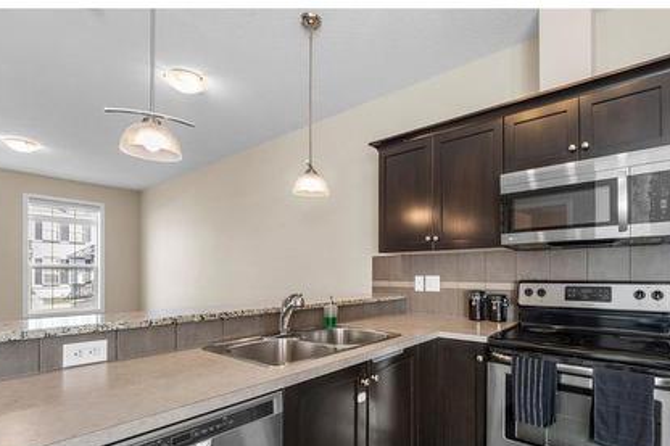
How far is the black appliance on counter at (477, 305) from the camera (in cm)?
227.0
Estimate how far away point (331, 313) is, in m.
1.99
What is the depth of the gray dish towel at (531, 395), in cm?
152.2
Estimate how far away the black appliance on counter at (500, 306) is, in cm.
221.3
